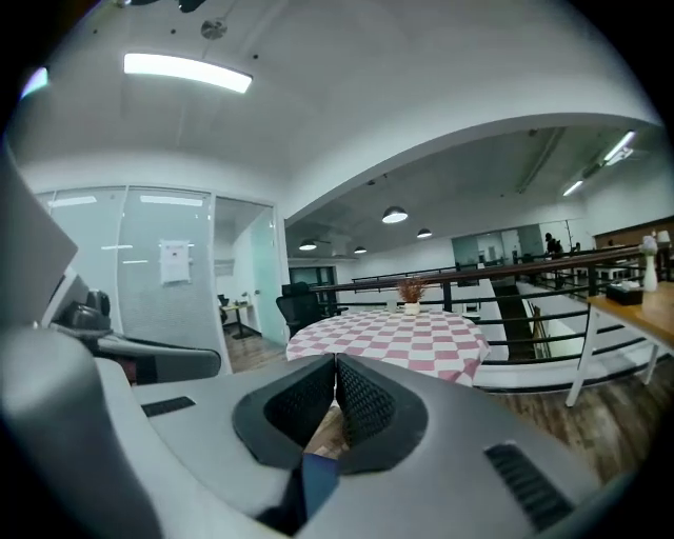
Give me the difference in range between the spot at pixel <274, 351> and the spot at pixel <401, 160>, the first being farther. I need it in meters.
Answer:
1.11 m.
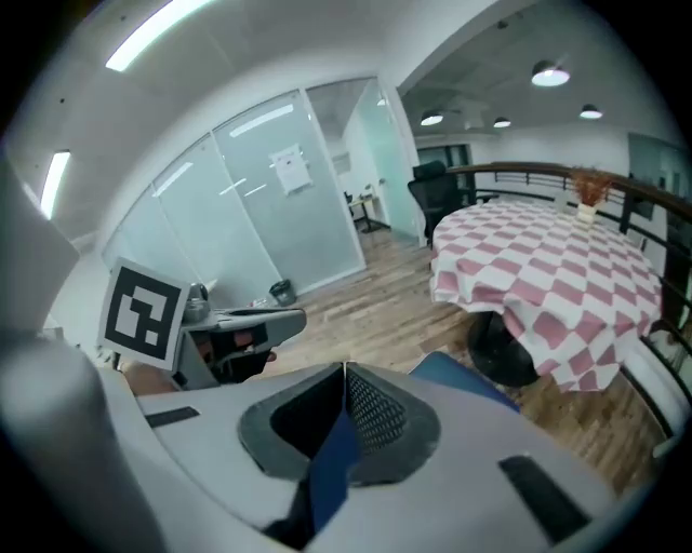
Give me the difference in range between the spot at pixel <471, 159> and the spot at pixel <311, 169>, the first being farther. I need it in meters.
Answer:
2.71 m.
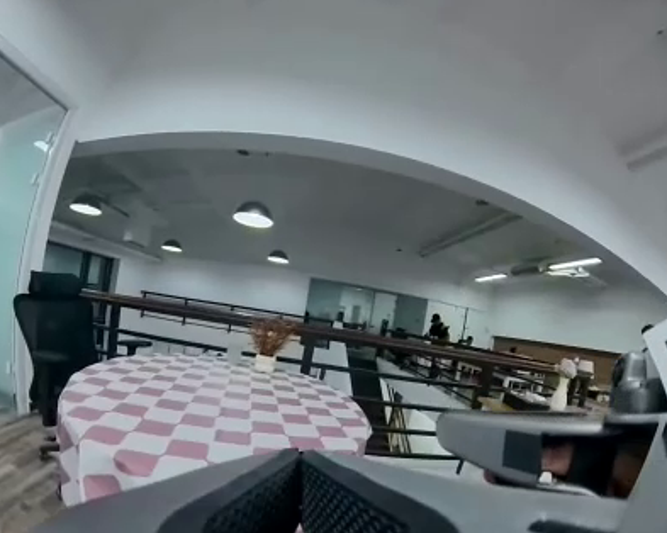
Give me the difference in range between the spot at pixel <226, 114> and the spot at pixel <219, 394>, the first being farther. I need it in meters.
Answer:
0.91 m.
